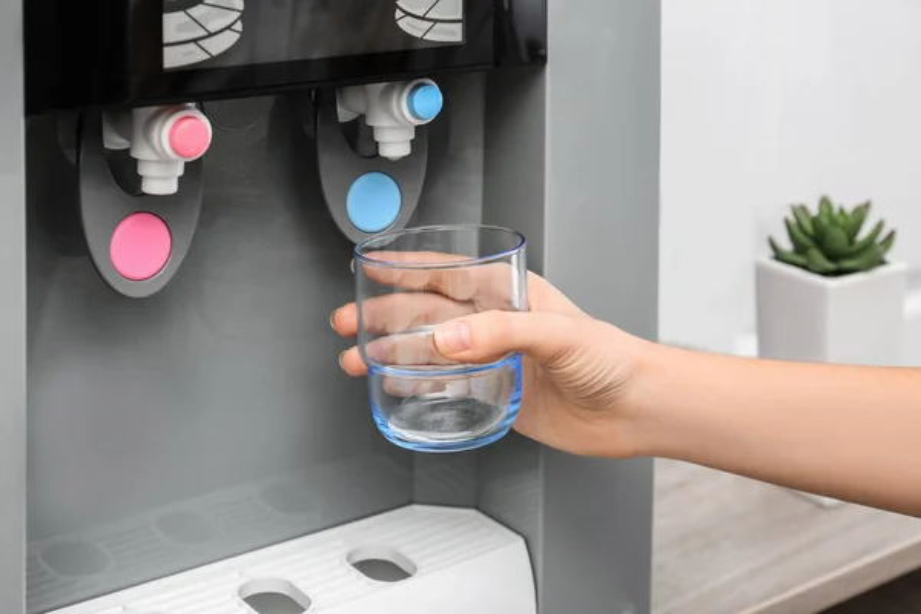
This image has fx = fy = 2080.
I need the depth offset of the white ceramic pot at (829, 318) relative to the clear glass cup at (410, 323), please. Answer in centimetres. Leave out the unit.

37.6

Who's farther from the camera here, the dispenser nozzle at (392, 111) or the spot at (817, 79)?

spot at (817, 79)

Ranking the spot at (699, 217) and the spot at (673, 375) by distance from the camera, which comes out farther?

spot at (699, 217)

Depth of the spot at (648, 20) from the viewer in centimetres? Leave out the unit.

103.5

